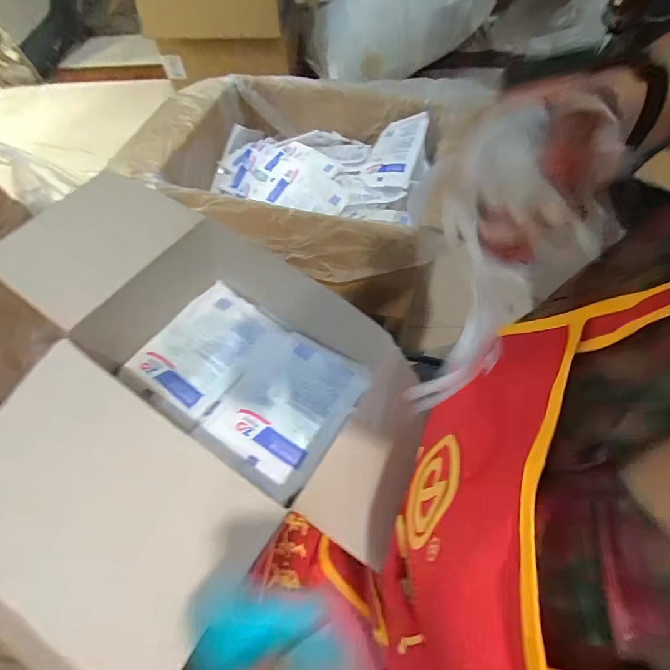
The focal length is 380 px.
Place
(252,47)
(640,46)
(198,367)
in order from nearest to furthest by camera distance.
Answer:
(198,367) < (640,46) < (252,47)

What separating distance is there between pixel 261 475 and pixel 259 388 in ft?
0.341

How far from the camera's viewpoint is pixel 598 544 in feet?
0.505

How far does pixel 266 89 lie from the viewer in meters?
0.973

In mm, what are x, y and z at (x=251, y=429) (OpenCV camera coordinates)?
(-97, 109, 439)

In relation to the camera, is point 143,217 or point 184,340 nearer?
point 143,217

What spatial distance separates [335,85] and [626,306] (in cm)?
93.3

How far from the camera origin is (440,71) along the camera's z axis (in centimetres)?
206.5

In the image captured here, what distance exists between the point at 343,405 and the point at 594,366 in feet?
0.973

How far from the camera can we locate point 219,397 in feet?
1.513

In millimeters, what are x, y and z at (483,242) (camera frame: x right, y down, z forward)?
(87, -54, 223)

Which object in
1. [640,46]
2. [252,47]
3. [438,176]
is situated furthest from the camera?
[252,47]

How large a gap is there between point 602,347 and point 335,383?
1.043 ft

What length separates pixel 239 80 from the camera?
97.3 centimetres

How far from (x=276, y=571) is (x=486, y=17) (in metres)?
2.724

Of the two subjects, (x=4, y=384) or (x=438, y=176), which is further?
(x=4, y=384)

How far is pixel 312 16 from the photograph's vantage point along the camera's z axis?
198.5cm

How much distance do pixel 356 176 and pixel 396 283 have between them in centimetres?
29.9

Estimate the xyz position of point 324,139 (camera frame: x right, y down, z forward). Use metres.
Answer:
(-0.025, -0.476, 0.928)

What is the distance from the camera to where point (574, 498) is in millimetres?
171

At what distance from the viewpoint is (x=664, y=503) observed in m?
0.145

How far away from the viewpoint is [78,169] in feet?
5.531

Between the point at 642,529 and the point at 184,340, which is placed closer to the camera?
the point at 642,529
